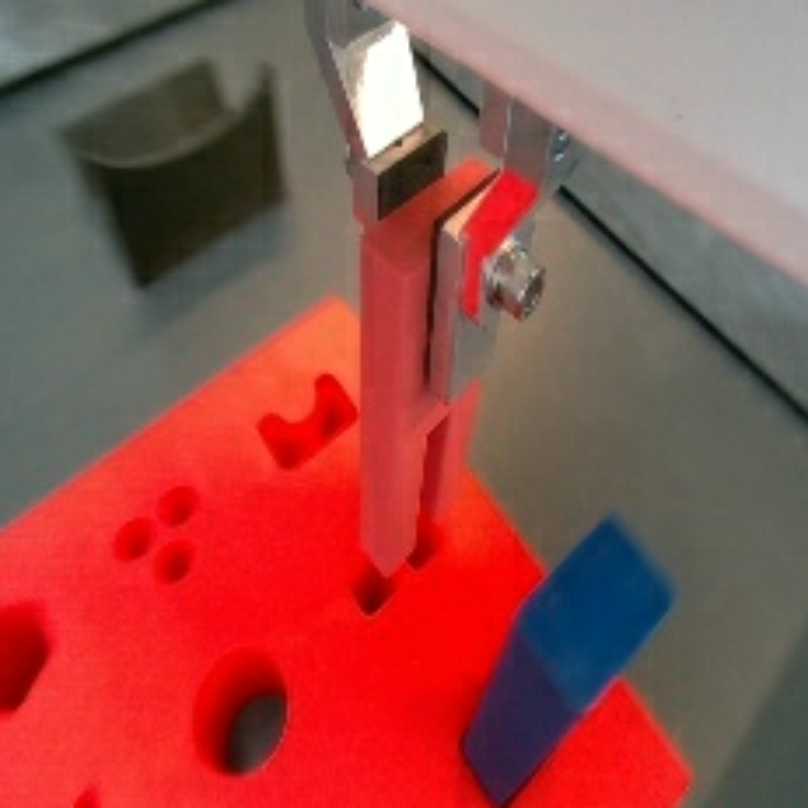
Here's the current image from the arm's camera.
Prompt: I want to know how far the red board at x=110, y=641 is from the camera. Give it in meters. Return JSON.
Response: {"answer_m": 0.214}

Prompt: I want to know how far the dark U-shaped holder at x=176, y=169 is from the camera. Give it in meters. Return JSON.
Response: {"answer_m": 0.338}

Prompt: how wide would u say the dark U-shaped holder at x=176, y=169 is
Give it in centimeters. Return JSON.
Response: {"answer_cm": 11.3}

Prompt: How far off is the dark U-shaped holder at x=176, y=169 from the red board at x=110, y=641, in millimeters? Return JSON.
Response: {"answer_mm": 225}

